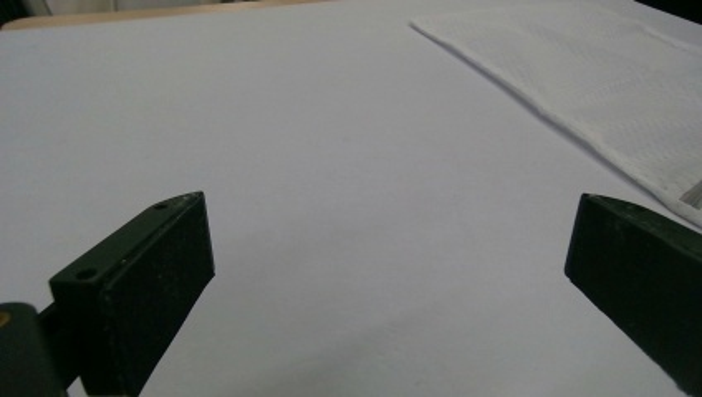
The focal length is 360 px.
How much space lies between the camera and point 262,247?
18.9cm

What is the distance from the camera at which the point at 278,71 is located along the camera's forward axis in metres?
0.315

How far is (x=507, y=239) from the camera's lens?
0.203 meters

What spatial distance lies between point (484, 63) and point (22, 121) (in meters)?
0.381

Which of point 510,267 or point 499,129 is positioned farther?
point 499,129

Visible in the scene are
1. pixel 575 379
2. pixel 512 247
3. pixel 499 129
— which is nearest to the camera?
pixel 575 379

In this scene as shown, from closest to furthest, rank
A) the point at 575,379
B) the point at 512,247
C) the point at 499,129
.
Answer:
the point at 575,379
the point at 512,247
the point at 499,129

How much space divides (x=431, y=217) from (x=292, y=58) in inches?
8.36

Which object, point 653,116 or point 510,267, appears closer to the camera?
point 510,267

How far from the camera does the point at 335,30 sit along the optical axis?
1.258ft

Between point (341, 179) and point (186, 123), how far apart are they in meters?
0.124

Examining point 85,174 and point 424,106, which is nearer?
point 85,174

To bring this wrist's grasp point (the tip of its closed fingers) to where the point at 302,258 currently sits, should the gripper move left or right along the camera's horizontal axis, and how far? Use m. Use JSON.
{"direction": "left", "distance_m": 0.035}

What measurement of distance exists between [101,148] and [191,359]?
0.163 m

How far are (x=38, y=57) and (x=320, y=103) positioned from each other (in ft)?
0.825

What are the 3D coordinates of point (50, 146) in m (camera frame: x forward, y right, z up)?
(0.232, -0.196, 0.034)

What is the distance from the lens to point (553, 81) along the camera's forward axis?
0.338 meters

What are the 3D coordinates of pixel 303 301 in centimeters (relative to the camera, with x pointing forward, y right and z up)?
(16.9, -2.2, -4.9)

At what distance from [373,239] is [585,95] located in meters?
0.267

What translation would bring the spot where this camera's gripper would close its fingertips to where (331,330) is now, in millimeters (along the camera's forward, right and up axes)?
(47, -18, -51)

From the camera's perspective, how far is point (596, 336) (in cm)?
16.7

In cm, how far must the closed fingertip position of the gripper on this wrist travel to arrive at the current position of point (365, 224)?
9.0

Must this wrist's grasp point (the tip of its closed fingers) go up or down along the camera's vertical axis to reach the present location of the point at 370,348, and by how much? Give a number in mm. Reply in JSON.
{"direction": "down", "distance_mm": 58}

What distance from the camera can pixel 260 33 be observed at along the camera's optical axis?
0.366 metres

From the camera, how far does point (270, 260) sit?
18.3 cm

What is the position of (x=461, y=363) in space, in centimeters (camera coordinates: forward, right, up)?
(15.4, 4.7, -7.1)

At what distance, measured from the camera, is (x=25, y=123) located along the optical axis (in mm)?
246
